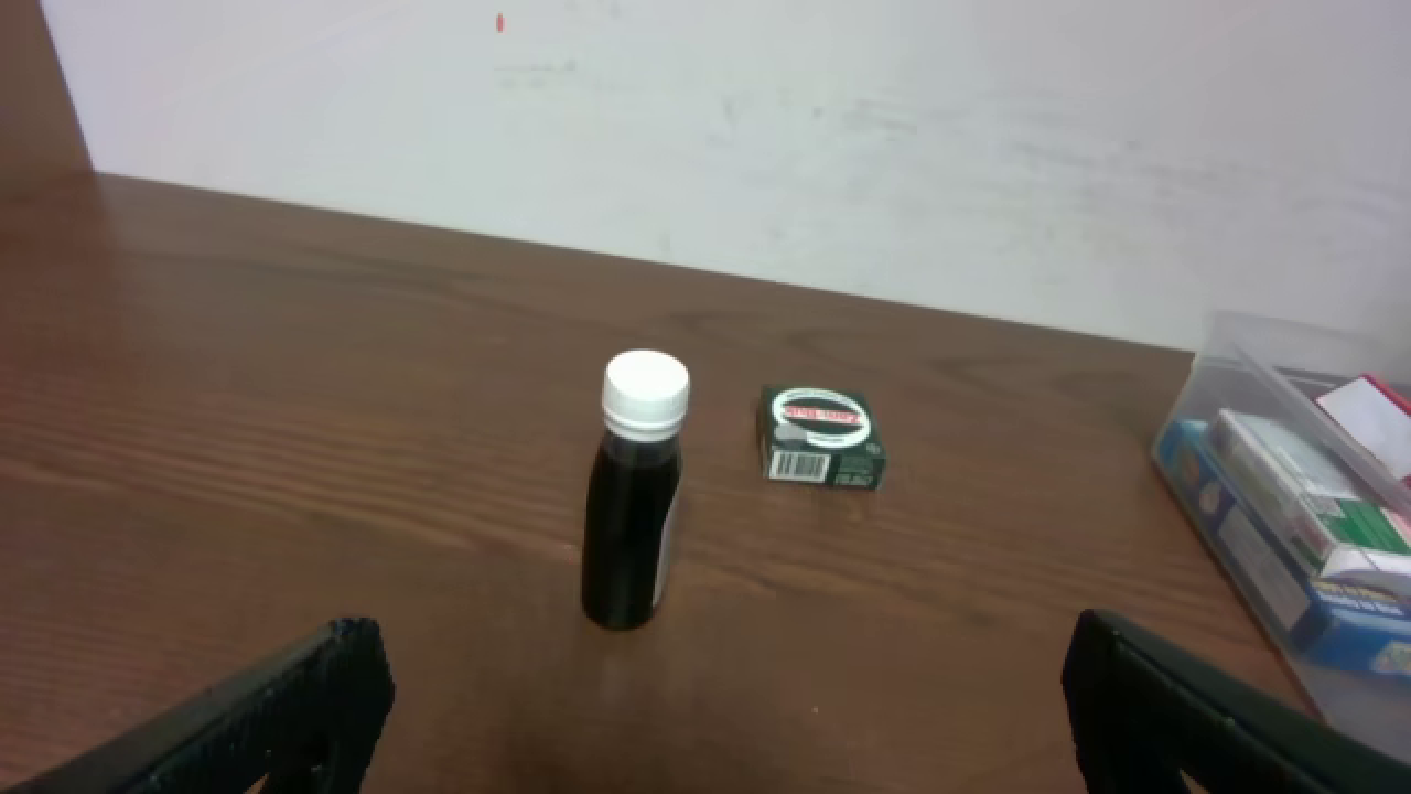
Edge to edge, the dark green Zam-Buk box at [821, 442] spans 66 mm.
